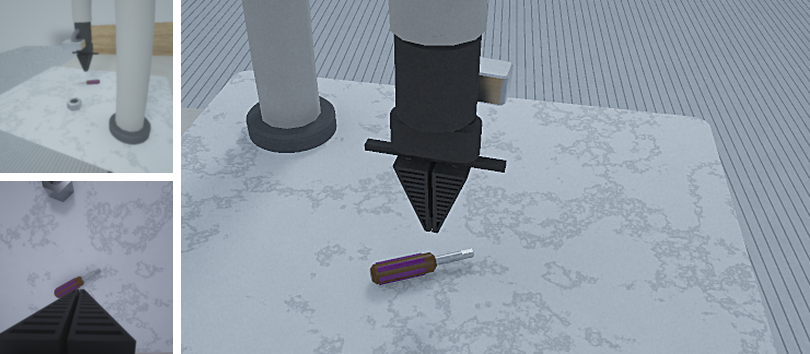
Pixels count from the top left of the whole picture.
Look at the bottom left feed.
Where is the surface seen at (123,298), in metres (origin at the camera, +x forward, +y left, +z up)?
(0.154, -0.066, -0.055)

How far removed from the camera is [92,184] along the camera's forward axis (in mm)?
128

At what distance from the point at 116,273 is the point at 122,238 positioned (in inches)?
2.22

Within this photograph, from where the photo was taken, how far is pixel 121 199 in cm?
13.0

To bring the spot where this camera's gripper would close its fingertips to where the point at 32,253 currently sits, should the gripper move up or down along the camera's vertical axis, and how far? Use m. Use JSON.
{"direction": "up", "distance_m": 0.056}

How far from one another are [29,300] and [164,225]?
0.263 meters

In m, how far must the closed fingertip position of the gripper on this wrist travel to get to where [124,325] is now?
0.127

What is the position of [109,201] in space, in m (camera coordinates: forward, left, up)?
(0.130, -0.035, 0.101)

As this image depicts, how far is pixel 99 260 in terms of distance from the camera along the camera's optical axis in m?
0.145

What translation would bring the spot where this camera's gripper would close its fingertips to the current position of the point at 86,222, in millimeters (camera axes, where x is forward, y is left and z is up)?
(38, -8, 104)

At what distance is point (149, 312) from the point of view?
0.156 m

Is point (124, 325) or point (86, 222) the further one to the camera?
point (124, 325)

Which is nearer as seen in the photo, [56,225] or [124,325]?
[56,225]

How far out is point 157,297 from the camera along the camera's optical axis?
0.151 m

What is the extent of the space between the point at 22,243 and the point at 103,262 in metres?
0.142

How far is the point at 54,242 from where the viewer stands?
14.2 centimetres

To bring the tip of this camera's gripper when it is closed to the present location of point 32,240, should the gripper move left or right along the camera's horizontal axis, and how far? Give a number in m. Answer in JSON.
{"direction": "left", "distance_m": 0.082}

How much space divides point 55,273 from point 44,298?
53 millimetres

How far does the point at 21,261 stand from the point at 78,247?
0.341ft

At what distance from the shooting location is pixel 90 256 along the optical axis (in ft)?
0.473

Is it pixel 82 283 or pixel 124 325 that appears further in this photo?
pixel 124 325

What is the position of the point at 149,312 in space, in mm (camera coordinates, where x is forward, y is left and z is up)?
(156, -114, -82)

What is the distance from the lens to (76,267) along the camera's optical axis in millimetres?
148

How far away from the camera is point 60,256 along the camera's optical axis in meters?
0.146

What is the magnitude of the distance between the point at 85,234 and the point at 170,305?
0.195m
